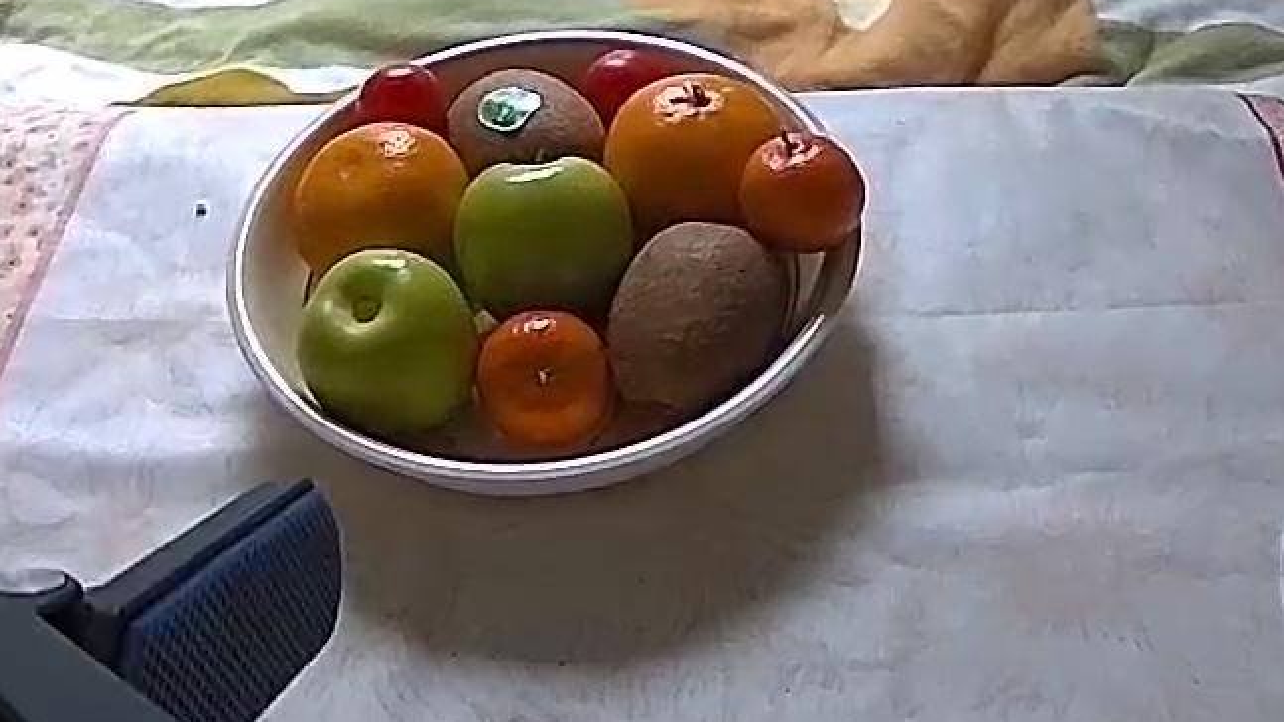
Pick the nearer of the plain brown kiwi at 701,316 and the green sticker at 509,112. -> the plain brown kiwi
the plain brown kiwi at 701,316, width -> roughly 5.9cm
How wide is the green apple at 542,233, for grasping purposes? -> roughly 5.5cm
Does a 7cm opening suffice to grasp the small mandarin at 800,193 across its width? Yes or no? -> yes
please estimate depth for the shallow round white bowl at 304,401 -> roughly 40.1cm
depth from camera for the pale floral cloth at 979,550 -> roughly 40.8cm
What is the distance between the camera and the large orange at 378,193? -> roughly 44.9cm
